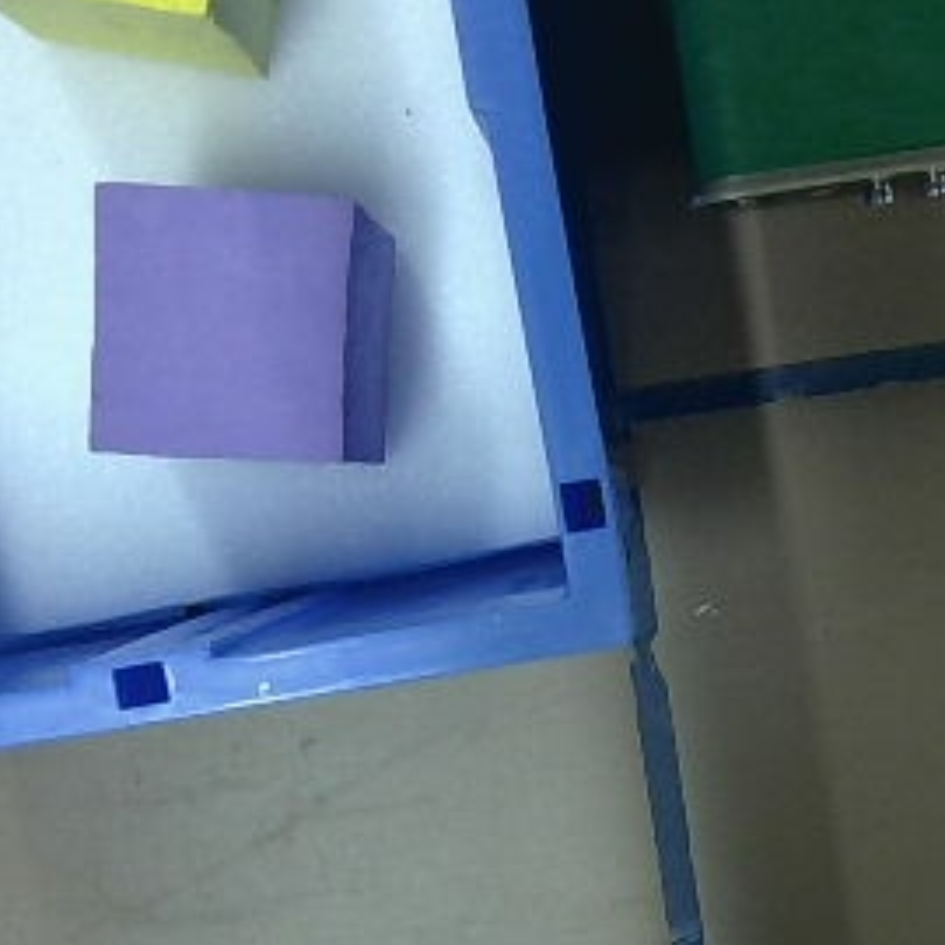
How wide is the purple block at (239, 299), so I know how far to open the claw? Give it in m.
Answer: Approximately 0.066 m
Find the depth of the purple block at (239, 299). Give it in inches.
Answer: Approximately 14.3 in
